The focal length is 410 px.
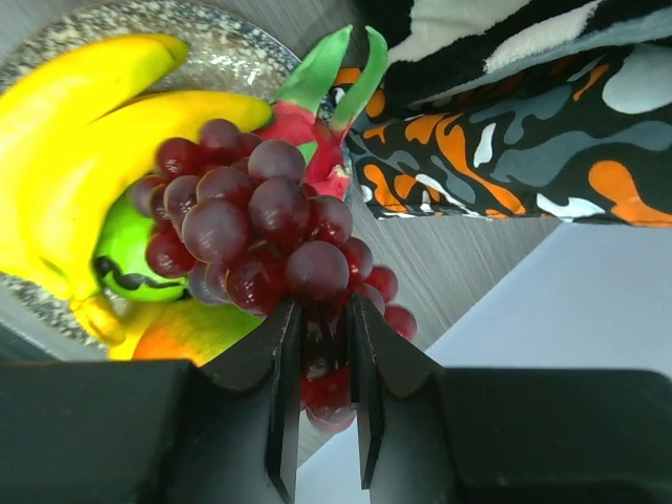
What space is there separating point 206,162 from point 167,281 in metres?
0.107

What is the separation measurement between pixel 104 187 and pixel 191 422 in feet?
0.705

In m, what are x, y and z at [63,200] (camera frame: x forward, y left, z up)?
(0.210, 0.141, 0.027)

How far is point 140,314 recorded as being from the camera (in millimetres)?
269

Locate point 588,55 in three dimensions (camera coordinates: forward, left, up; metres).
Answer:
(0.184, -0.113, 0.089)

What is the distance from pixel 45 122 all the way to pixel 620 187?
260 millimetres

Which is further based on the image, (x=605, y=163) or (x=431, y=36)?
(x=431, y=36)

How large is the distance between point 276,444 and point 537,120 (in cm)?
17.0

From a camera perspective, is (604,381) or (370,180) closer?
(604,381)

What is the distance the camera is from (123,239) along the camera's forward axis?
24.1 centimetres

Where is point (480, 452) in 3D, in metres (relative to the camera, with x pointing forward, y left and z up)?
(0.034, -0.012, -0.017)

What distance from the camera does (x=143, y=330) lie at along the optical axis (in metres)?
0.266

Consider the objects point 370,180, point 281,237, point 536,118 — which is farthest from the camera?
point 370,180

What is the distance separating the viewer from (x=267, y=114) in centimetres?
26.6

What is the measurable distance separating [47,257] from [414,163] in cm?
21.6

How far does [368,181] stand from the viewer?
13.73 inches

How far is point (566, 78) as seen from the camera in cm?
18.3

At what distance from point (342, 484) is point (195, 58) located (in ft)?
1.610

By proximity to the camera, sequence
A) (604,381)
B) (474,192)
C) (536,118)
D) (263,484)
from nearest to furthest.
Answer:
(604,381) < (263,484) < (536,118) < (474,192)

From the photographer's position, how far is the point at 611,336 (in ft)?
1.529

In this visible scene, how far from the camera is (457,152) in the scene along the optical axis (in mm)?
214

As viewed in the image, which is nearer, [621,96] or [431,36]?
[621,96]

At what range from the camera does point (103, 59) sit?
0.211 meters
